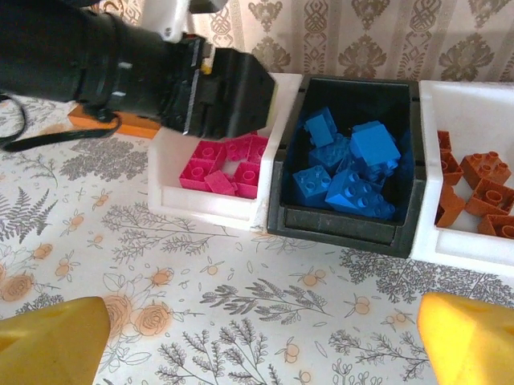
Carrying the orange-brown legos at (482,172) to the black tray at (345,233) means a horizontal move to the left in the frame.
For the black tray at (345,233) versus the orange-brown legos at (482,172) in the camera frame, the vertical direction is down.
